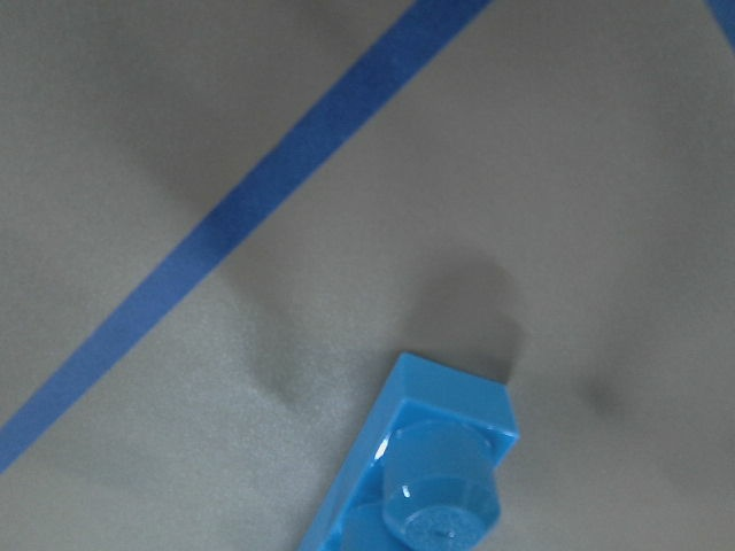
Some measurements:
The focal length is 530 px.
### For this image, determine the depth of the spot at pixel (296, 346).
The depth is 14.5 centimetres.

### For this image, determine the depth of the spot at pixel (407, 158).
The depth is 11.8 centimetres.

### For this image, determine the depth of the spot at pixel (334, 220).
The depth is 12.6 centimetres.

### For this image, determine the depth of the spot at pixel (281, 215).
The depth is 12.5 centimetres.

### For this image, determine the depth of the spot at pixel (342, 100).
The depth is 11.1 centimetres.

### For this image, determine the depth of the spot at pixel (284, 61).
The depth is 10.8 centimetres.

